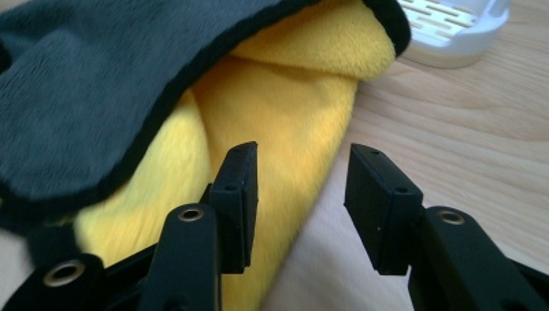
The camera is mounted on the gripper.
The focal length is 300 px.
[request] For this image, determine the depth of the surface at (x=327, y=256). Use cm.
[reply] 12.6
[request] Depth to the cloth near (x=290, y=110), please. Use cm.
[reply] 15.9
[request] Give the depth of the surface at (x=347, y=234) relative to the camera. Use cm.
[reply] 13.1
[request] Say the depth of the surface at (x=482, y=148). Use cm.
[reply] 15.4
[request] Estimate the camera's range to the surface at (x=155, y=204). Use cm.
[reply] 10.6
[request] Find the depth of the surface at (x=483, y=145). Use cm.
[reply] 15.5
